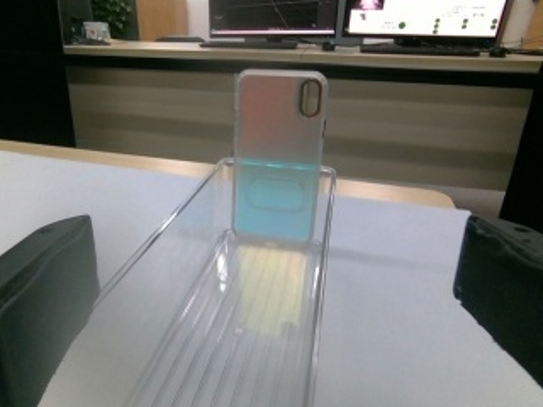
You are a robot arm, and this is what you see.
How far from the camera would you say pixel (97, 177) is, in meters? 0.455 meters.
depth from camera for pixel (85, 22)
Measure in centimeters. About 188.2 centimeters.
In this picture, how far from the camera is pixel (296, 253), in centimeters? Depth: 32.5 centimeters.
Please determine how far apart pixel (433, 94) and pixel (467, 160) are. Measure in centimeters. About 30.1 centimeters, straight-line.
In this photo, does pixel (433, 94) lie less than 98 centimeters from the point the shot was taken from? No
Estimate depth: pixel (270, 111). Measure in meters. It's about 0.300 meters away.
